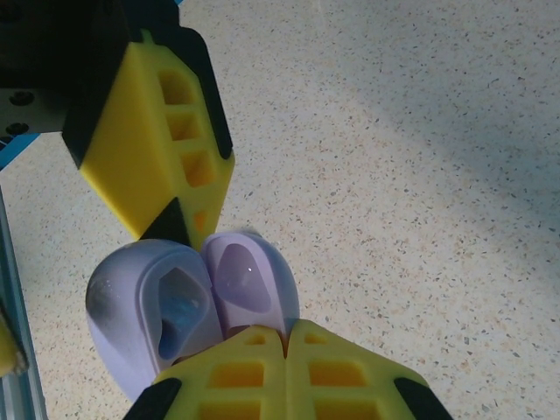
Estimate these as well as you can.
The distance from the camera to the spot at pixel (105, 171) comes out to 109 millimetres.
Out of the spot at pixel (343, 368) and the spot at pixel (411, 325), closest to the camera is the spot at pixel (343, 368).
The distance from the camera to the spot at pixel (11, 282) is 437 millimetres.
